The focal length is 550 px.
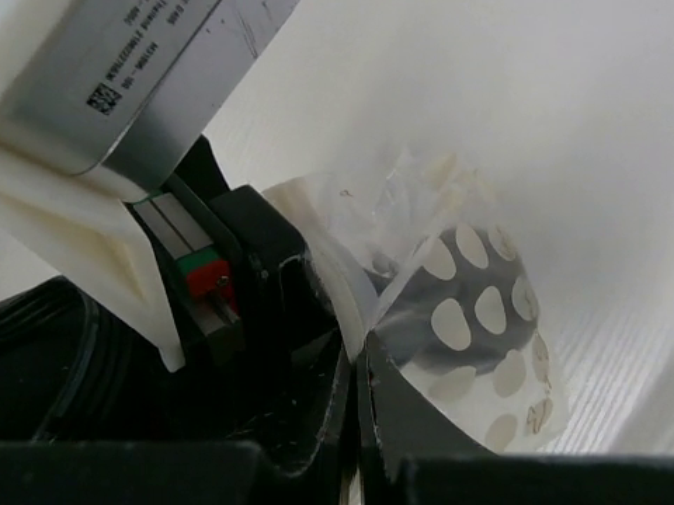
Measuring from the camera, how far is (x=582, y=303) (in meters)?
0.27

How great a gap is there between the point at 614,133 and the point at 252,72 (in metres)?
0.20

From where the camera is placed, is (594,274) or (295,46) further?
(295,46)

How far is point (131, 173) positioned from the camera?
0.09m

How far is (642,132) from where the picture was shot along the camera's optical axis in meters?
0.27

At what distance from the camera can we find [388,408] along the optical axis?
0.09 m

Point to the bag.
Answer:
[461, 282]

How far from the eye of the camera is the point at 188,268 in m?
0.10

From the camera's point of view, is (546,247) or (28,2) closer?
(28,2)

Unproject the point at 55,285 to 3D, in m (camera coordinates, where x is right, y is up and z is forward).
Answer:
(-0.061, -0.007, 0.123)

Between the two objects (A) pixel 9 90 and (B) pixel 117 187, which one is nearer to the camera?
(A) pixel 9 90

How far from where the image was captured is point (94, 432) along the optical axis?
10.8 centimetres

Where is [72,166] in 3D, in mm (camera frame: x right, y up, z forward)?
(-39, 13, 84)

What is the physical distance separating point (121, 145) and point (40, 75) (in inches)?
0.72

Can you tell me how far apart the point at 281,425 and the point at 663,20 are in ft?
0.95

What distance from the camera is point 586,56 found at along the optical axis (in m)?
0.27

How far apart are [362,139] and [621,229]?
141 millimetres

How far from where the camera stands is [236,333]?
4.32 inches
